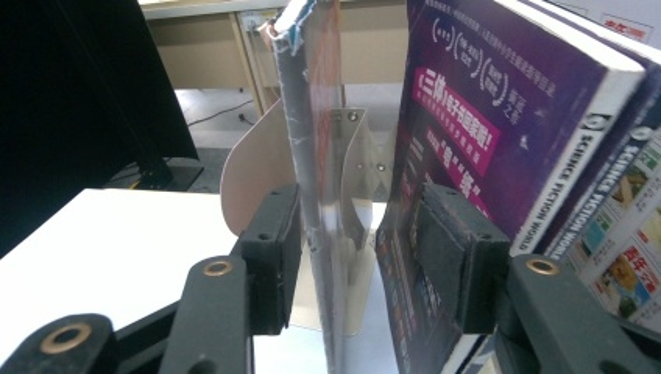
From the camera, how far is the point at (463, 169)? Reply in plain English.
Along the camera's viewing axis, the point at (463, 169) is 16.6 centimeters out.
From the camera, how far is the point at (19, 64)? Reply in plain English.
Along the camera's viewing axis, the point at (19, 64) is 112.8 centimeters out.
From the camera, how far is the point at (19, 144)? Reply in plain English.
Along the camera's viewing axis, the point at (19, 144) is 115.9 centimeters out.
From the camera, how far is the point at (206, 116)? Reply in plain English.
Along the camera's viewing axis, the point at (206, 116) is 221.8 centimeters out.
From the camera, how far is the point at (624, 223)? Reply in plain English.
Along the camera's viewing axis, the point at (624, 223) is 14.6 centimeters out.
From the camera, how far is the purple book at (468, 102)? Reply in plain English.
Along the camera's viewing axis, the purple book at (468, 102) is 16.4 centimeters out.
